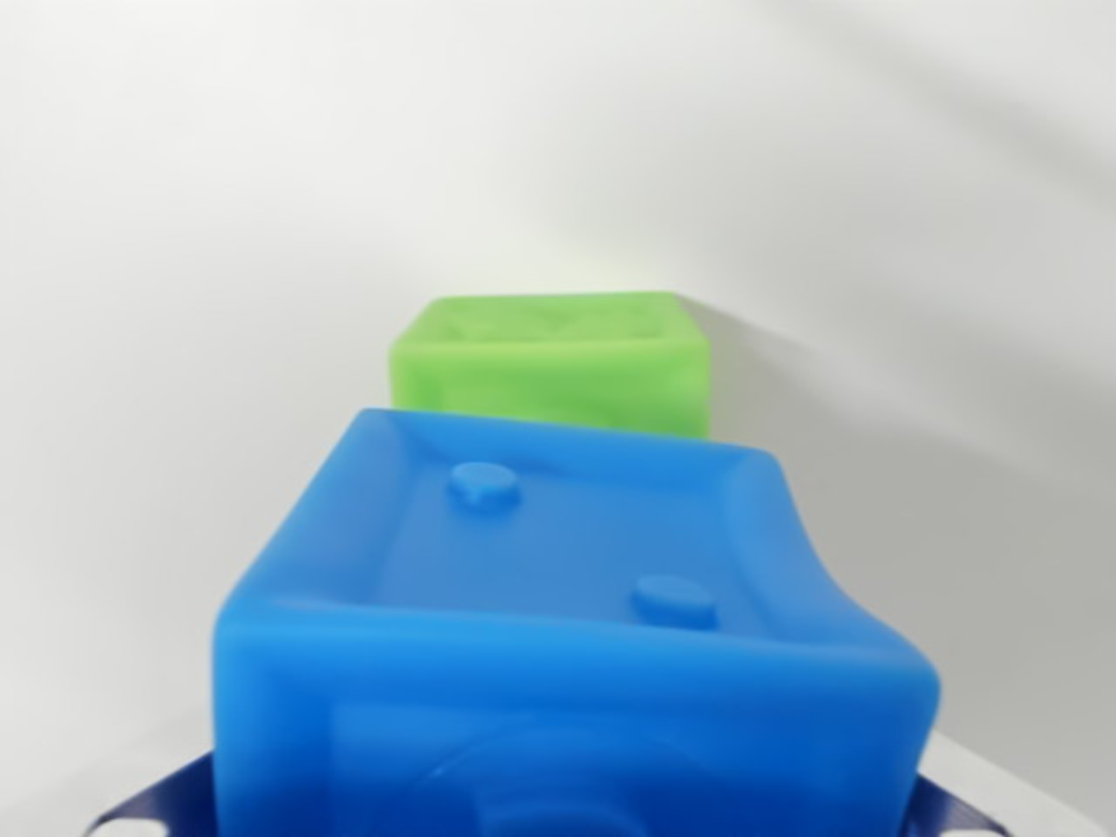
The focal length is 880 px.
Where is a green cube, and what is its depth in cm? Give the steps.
Position in the image: (618, 361)
Opposite edges: (391, 364), (708, 364)
Apparent span = 708 - 391 = 317 px
Physical span: about 4.9 cm
Distance from the camera = focal length * physical span / apparent span = 880 * 4.9 / 317 = 13.6 cm
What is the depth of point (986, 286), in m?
0.189
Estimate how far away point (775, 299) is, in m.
0.189
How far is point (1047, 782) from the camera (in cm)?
22.2
